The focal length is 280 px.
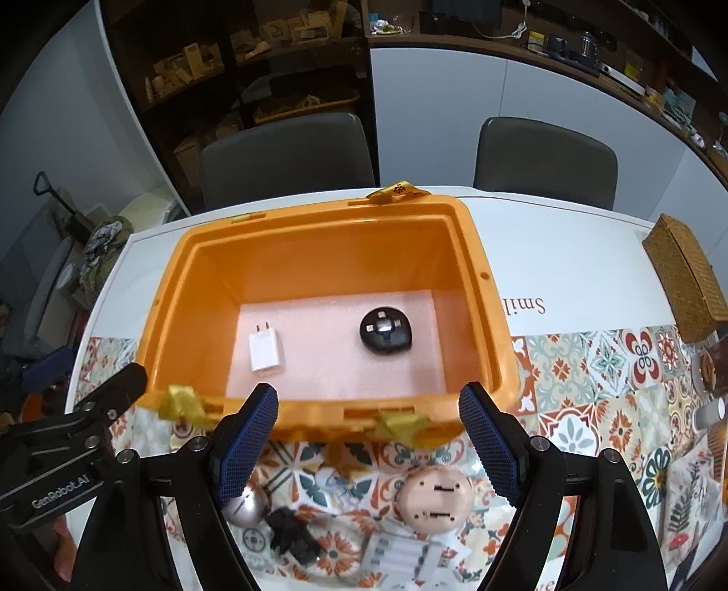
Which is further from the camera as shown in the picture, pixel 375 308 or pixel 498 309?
pixel 375 308

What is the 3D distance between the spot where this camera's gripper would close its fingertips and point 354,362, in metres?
0.182

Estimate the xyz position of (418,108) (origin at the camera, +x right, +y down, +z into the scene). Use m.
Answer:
(0.148, -0.595, 0.649)

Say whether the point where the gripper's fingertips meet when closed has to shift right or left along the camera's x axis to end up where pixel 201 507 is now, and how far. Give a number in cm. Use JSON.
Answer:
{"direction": "left", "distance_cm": 4.4}

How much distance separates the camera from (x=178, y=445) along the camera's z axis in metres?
0.276

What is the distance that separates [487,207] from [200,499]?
0.515m

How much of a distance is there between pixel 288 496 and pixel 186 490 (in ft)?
0.812

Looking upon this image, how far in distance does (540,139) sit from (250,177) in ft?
1.954

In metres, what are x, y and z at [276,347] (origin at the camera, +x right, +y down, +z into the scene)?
(-0.102, 0.038, 0.302)

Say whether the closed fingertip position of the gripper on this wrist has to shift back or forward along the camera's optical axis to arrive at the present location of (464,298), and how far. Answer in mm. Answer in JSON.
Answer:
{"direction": "forward", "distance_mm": 80}

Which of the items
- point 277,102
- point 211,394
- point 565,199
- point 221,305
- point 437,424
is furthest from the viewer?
point 277,102

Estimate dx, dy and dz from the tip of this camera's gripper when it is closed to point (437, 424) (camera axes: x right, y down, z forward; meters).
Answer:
(0.038, 0.026, 0.017)

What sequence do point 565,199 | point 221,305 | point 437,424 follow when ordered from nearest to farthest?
point 437,424
point 221,305
point 565,199

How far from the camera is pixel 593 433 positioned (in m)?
0.240

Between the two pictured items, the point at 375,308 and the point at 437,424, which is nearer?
the point at 437,424

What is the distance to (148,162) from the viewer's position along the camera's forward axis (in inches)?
39.58

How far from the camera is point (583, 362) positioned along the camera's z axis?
0.947ft

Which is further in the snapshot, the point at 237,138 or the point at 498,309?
the point at 237,138

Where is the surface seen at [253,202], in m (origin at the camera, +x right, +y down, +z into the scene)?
(-0.226, -0.218, 0.492)

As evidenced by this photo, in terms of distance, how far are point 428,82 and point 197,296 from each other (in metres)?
0.781

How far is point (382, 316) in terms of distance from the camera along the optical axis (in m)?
0.304

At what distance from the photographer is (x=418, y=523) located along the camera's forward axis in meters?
0.200

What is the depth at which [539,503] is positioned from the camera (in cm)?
5.0

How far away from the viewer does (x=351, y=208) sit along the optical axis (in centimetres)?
24.0

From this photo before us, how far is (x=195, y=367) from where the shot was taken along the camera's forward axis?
0.248 meters

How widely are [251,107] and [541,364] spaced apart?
108.2 cm

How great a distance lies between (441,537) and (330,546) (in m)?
0.116
